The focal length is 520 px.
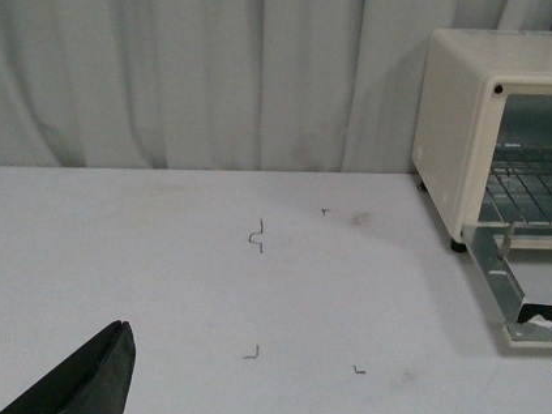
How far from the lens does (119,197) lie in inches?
26.08

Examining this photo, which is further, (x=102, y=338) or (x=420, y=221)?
(x=420, y=221)

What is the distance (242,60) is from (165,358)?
1.176ft

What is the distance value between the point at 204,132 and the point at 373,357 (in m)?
0.370

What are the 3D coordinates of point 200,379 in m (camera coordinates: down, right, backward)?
(0.139, -0.061, -0.418)

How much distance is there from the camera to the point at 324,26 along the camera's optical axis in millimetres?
599

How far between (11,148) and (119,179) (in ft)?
0.482

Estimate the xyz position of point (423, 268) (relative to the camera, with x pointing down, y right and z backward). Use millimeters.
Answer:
(64, 155, -542)

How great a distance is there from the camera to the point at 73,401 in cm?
7.7

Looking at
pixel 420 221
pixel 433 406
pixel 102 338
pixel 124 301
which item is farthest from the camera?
pixel 420 221

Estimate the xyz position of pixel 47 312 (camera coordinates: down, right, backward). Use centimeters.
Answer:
(9.8, -21.2, -48.6)

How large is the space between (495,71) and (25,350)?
470 mm

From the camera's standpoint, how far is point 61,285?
1.712 feet

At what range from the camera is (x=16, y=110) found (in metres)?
0.661

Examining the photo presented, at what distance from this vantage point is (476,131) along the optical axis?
0.476 metres

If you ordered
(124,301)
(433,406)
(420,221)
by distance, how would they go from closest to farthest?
(433,406), (124,301), (420,221)

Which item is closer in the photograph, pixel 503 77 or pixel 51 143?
pixel 503 77

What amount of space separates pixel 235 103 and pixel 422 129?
0.231m

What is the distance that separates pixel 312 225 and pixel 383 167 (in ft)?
0.500

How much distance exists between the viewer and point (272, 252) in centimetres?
56.7

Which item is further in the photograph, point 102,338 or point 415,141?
point 415,141

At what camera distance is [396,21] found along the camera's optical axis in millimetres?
590

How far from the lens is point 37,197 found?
663mm
